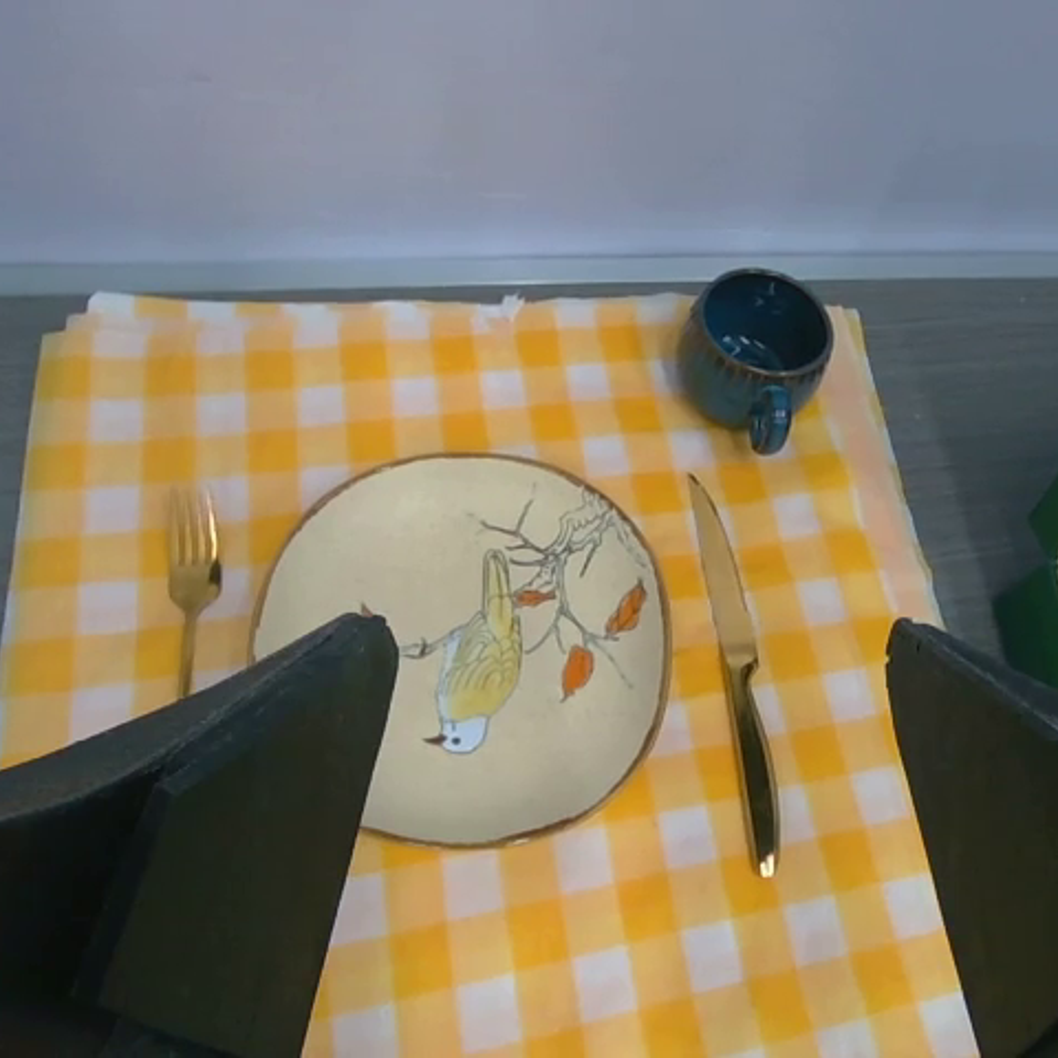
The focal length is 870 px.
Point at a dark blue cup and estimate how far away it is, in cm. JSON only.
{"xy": [754, 340], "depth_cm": 52.0}
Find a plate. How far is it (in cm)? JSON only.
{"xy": [514, 585], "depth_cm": 43.8}
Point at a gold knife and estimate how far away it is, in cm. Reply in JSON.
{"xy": [721, 567], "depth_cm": 46.9}
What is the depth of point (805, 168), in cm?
54.2
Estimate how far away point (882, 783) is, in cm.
43.1
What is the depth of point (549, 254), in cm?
56.5
